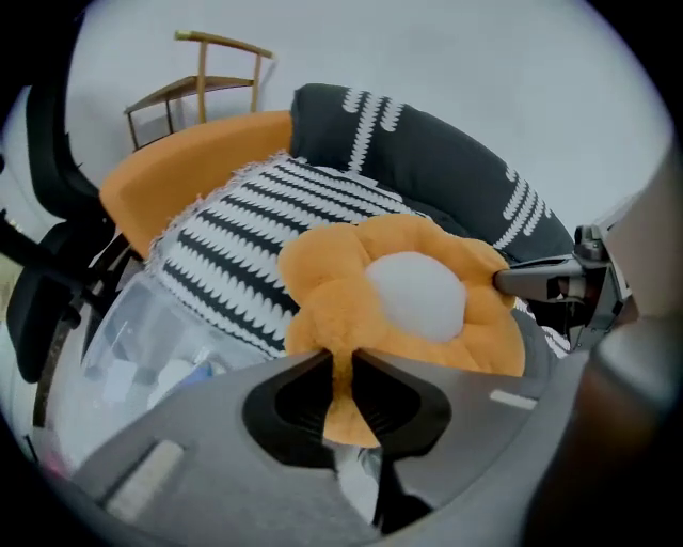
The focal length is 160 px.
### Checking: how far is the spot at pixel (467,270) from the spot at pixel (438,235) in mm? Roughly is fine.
about 54 millimetres

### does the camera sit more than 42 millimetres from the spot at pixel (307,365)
yes

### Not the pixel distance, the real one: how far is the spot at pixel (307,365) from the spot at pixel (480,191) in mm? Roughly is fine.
about 641 millimetres

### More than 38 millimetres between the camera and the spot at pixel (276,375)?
yes

